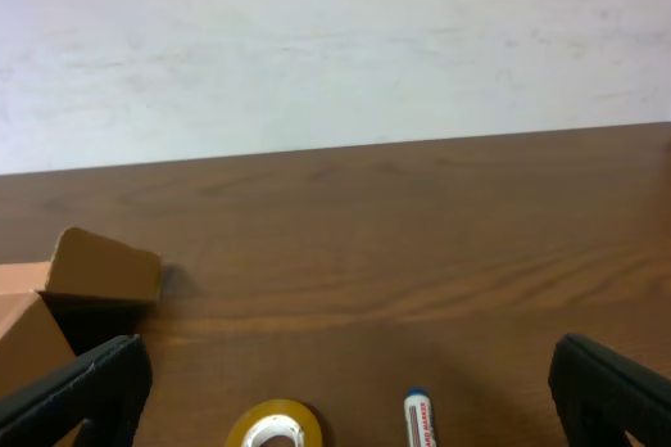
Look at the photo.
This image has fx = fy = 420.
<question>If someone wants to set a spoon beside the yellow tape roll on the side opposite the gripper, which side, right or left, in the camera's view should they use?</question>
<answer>left</answer>
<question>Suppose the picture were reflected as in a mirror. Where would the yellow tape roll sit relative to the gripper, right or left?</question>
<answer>right</answer>
